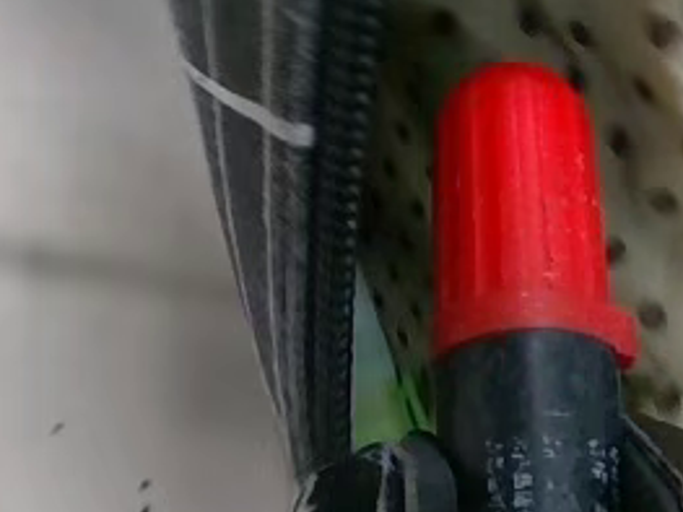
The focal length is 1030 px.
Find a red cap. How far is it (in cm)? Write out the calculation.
Position in the image: (518, 204)
Edges: (437, 213), (601, 213)
Size in pixels = 601 - 437 = 164 px
Physical size: about 1.6 cm
Distance = focal length * physical size / size in pixels = 1030 * 1.6 / 164 = 10.0 cm
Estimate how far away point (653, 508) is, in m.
0.078
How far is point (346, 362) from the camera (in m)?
0.103
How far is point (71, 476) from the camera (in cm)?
18.0
